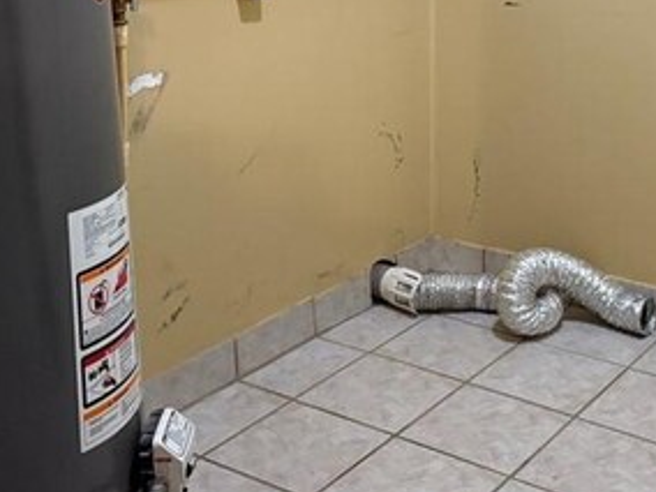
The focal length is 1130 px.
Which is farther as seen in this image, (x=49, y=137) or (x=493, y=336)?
(x=493, y=336)

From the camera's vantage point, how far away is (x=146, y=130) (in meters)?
2.41

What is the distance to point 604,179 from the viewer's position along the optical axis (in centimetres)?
296

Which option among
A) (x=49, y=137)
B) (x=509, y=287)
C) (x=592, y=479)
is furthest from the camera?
(x=509, y=287)

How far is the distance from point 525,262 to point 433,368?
39 cm

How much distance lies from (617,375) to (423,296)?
0.60 m

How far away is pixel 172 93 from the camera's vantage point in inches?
96.5

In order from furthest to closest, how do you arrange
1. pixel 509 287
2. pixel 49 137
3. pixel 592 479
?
pixel 509 287, pixel 592 479, pixel 49 137

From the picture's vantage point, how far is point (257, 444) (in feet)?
8.27

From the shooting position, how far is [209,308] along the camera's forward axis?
2694mm

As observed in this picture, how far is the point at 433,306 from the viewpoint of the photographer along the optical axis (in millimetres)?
3094

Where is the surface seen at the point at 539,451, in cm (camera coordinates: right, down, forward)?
(45, 44, 243)

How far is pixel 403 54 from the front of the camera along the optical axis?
308 cm

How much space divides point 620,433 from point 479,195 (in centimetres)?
97

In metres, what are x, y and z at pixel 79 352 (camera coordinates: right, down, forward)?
(-0.33, 0.14, 1.59)

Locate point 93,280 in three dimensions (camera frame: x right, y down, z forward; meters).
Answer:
(-0.31, 0.04, 1.58)

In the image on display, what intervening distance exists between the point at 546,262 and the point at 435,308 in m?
0.35

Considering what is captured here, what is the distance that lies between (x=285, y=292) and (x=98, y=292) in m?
1.33

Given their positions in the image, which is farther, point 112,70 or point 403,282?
point 403,282

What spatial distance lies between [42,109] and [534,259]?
175 cm

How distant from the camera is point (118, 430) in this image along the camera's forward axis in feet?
5.58

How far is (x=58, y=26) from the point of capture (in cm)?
145

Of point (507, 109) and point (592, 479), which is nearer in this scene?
point (592, 479)
